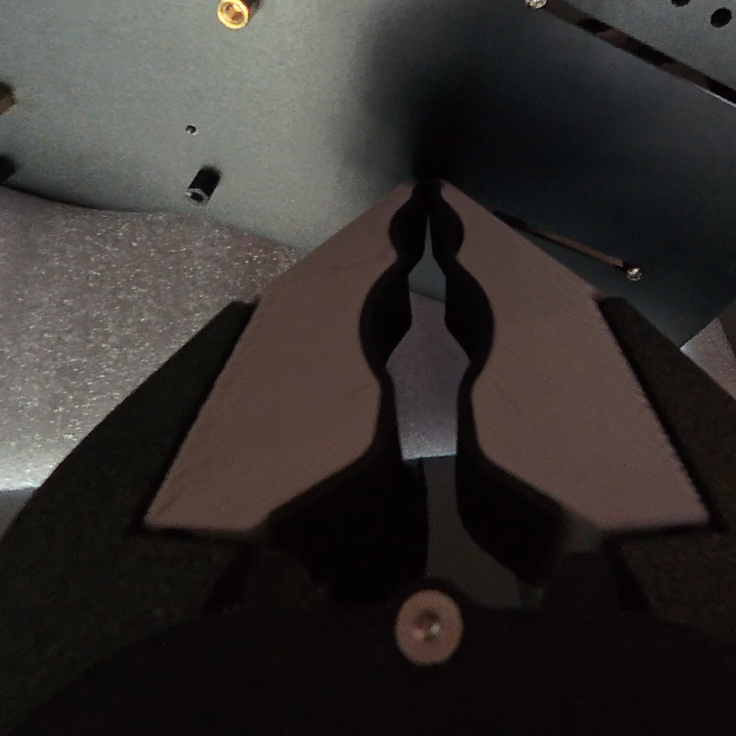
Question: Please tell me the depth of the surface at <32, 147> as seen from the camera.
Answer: Roughly 149 millimetres from the viewpoint.

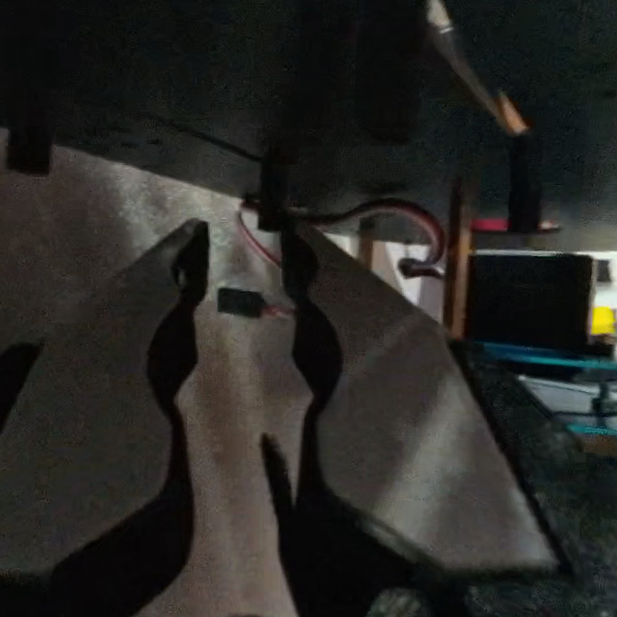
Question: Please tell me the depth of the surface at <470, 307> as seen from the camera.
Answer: Roughly 210 millimetres from the viewpoint.

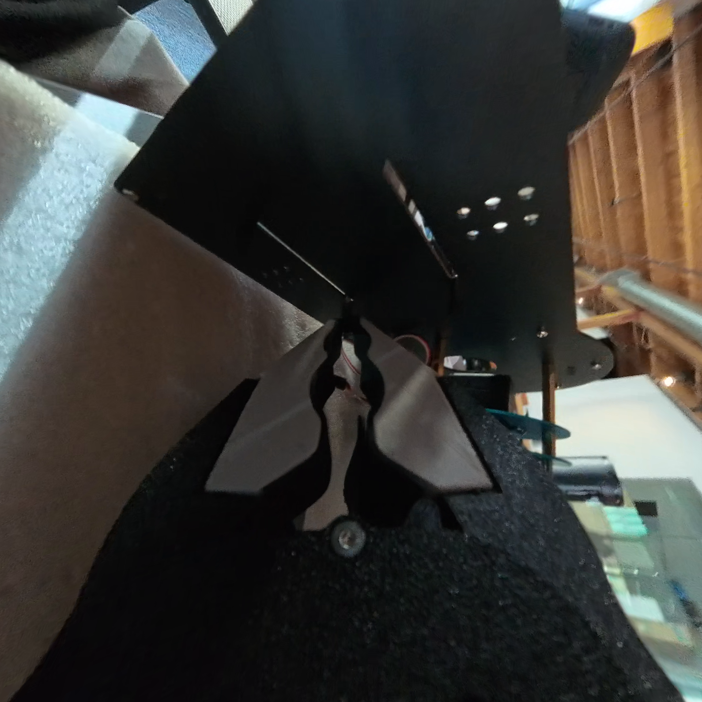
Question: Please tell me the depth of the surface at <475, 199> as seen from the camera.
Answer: Roughly 84 millimetres from the viewpoint.

